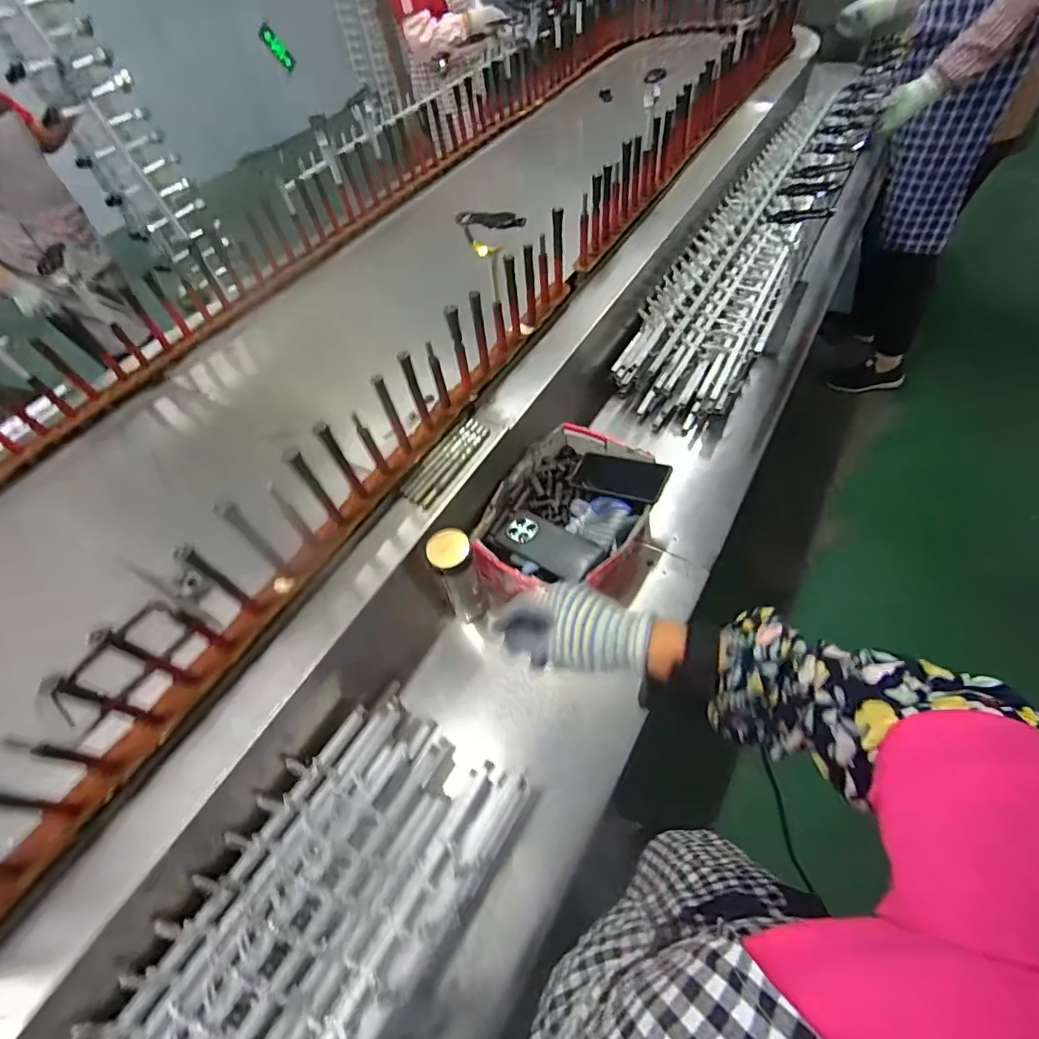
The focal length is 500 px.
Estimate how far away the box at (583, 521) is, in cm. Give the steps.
Edge pixels: (471, 532), (649, 532)
Actual span ~ 29.1 cm
Span in pixels = 649 - 471 = 178 px
Depth = focal length * actual span / span in pixels = 500 * 29.1 / 178 = 81.7 cm
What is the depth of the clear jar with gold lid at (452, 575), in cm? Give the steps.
Edge pixels: (441, 529), (470, 623)
Actual span ~ 14.5 cm
Span in pixels = sqrt((470 - 441)**2 + (623 - 529)**2) = 98 px
Depth = focal length * actual span / span in pixels = 500 * 14.5 / 98 = 74.0 cm
